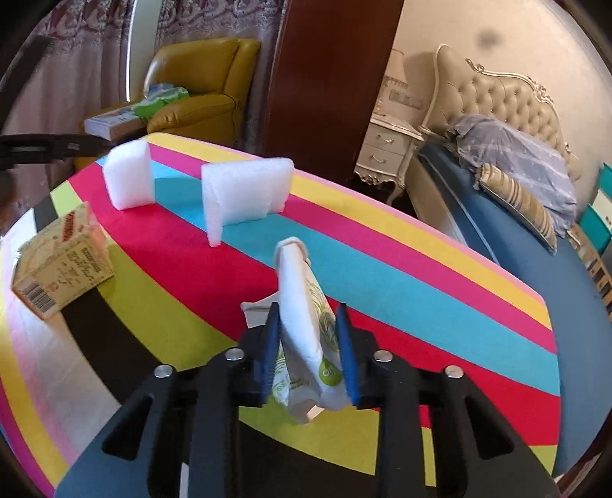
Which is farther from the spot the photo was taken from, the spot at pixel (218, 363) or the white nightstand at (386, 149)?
white nightstand at (386, 149)
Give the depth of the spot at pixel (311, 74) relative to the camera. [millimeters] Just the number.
439
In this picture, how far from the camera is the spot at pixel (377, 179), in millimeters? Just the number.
1433
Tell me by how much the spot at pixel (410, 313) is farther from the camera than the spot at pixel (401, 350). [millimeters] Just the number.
25
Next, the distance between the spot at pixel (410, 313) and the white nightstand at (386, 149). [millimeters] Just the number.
1357
